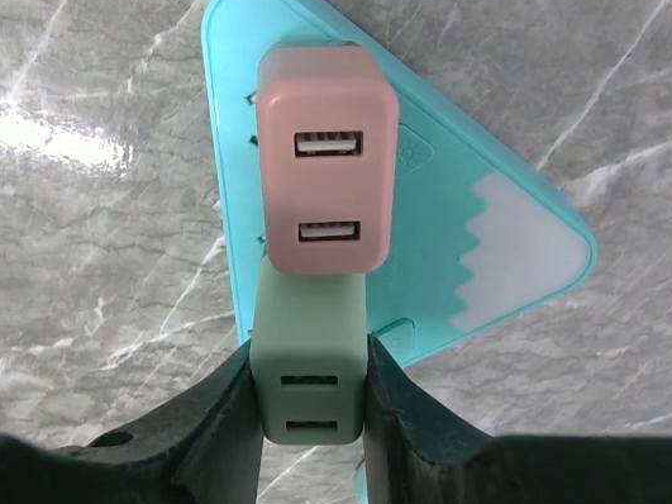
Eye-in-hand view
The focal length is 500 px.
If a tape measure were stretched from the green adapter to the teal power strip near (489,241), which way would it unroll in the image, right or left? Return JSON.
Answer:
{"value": "right"}
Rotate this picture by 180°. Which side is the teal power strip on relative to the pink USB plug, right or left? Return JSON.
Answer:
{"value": "left"}
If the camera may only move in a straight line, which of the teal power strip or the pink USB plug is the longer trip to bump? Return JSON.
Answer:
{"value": "the teal power strip"}
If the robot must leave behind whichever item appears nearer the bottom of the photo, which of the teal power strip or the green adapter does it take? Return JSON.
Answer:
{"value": "the teal power strip"}
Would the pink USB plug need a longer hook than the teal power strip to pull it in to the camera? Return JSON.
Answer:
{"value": "no"}
